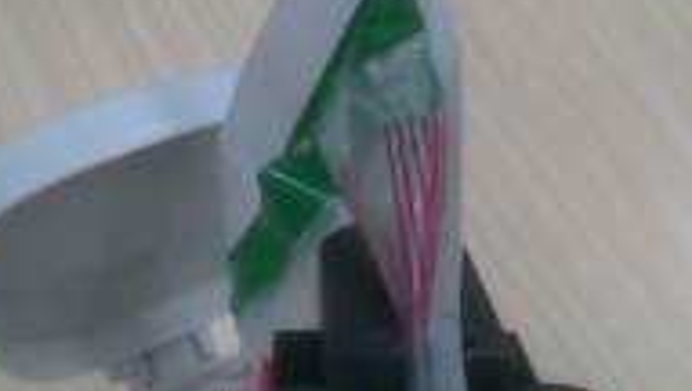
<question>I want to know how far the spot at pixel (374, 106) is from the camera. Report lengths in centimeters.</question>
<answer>9.4 centimeters</answer>
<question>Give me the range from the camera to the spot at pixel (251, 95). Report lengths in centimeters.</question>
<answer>11.9 centimeters</answer>
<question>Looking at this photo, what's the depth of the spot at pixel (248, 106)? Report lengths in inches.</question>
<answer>4.7 inches</answer>
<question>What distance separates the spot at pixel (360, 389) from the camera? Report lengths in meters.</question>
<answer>0.080 meters</answer>
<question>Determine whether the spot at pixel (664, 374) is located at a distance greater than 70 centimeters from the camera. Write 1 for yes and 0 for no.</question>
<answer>0</answer>
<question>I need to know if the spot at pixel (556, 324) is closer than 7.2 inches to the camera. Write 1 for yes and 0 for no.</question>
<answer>0</answer>
